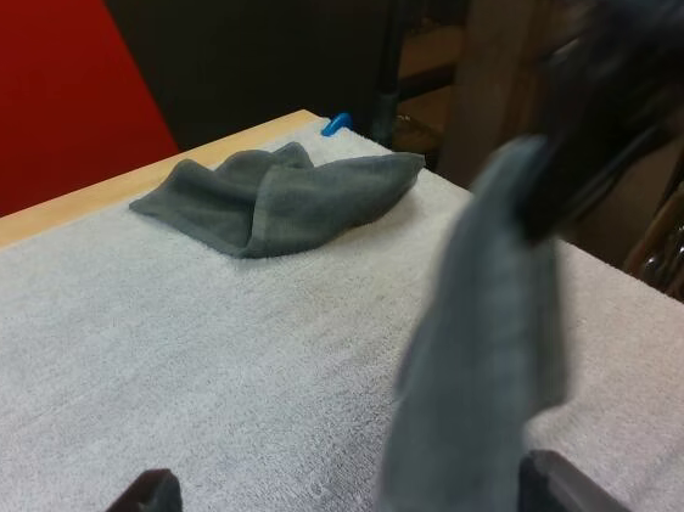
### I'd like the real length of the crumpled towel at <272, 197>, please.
10.0 inches

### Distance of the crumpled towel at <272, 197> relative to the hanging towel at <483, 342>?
15.8 inches

